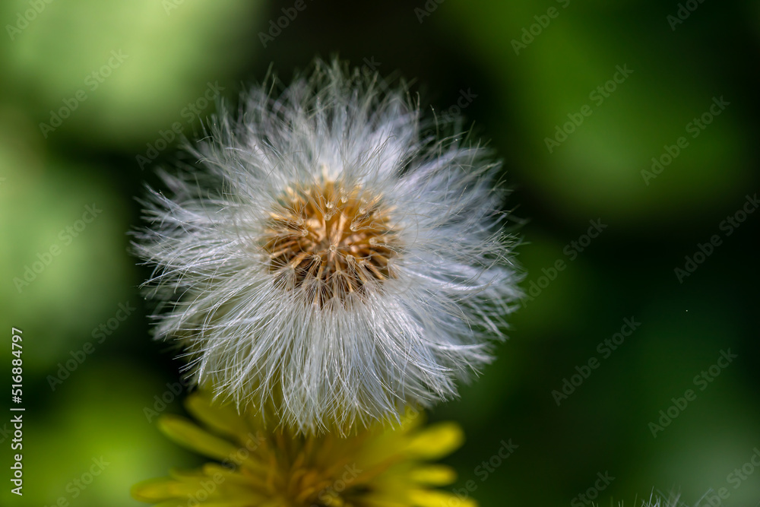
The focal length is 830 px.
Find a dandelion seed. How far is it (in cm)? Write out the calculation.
Position in the image: (330, 256)
Edges: (147, 223), (518, 289)
Size in pixels = √((518 − 147)² + (289 − 223)²) = 377 px
Physical size ≈ 2.8 cm
Distance from the camera = focal length × physical size ÷ size in pixels = 830 × 2.8 ÷ 377 = 6.2 cm
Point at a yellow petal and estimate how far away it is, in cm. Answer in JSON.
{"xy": [195, 438], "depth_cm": 6.6}
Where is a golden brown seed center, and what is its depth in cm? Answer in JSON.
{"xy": [330, 241], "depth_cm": 6.1}
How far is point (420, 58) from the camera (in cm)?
7.7
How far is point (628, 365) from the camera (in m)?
0.08
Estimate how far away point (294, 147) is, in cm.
6.4
